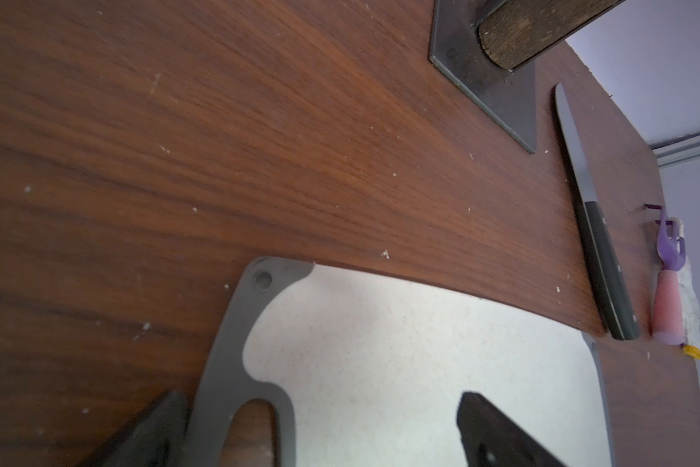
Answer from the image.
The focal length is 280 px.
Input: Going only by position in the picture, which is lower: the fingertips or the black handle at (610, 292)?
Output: the fingertips
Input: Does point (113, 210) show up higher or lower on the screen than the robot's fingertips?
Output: higher
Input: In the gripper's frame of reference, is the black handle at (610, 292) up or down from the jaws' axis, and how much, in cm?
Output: down 7.8 centimetres
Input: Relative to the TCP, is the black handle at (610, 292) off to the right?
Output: yes
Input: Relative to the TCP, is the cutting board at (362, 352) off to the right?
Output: yes
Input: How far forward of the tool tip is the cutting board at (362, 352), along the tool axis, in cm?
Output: approximately 3.0 centimetres
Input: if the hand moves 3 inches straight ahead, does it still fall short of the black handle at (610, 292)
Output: yes
